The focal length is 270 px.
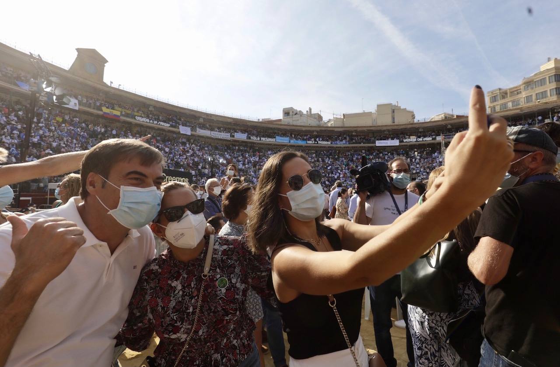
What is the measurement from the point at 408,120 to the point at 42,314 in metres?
58.2

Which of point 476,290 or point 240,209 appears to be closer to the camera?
point 476,290

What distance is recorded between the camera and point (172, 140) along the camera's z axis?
108 feet

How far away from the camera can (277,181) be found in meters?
1.73

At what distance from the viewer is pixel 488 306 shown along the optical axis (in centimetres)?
177

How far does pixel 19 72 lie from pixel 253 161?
23.9 metres

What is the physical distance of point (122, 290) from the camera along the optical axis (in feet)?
5.41

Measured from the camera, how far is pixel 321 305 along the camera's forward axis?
1.47 metres

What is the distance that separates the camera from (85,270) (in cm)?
153

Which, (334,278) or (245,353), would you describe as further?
(245,353)

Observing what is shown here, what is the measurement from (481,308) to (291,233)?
1637mm

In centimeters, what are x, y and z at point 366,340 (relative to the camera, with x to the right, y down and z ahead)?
(134, 242, 419)

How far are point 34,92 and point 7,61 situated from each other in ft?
51.6

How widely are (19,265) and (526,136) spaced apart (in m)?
2.81

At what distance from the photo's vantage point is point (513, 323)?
1593mm

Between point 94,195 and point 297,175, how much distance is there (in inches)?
51.3

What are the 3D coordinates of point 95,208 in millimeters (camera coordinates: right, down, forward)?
(-1177, 160, 1726)

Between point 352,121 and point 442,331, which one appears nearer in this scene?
point 442,331

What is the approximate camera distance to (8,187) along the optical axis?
282cm

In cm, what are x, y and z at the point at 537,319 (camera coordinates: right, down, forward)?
(146, 77, 154)

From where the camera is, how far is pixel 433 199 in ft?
2.52

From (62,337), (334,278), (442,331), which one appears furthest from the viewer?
(442,331)

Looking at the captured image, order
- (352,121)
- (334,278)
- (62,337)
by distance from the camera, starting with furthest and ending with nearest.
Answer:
(352,121), (62,337), (334,278)
